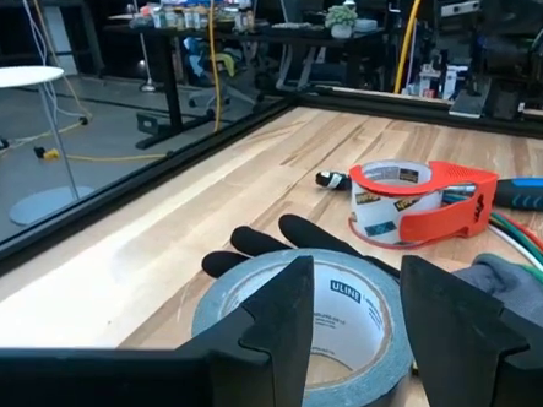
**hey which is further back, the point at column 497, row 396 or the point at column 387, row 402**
The point at column 387, row 402

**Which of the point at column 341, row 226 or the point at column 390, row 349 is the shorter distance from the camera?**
The point at column 390, row 349

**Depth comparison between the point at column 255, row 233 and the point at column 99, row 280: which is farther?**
The point at column 99, row 280

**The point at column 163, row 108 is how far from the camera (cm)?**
371.9 centimeters

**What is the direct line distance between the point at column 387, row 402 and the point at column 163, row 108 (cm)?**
382.2 centimeters

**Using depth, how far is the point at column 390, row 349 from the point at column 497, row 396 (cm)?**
11.7 centimeters

